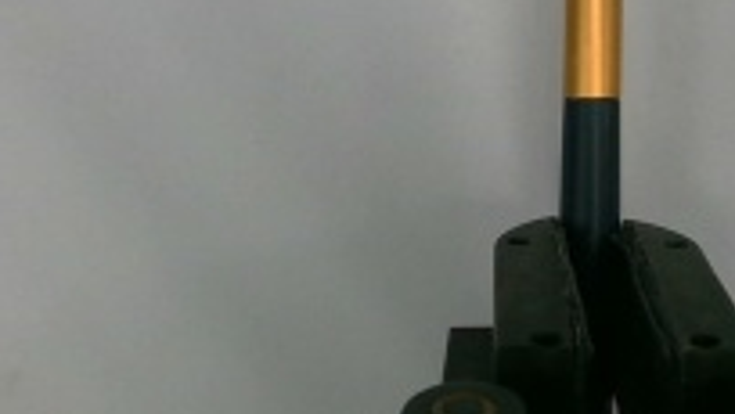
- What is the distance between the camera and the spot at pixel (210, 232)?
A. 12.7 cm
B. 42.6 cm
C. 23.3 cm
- A.
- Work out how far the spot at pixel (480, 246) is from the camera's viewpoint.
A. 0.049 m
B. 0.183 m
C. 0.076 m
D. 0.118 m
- D.
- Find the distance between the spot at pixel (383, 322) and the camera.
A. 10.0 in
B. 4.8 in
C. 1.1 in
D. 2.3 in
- B.
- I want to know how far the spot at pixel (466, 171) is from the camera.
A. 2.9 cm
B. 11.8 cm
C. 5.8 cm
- B.
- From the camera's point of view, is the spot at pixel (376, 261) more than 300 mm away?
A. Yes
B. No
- B.
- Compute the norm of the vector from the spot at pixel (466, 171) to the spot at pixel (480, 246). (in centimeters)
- 1.2 cm
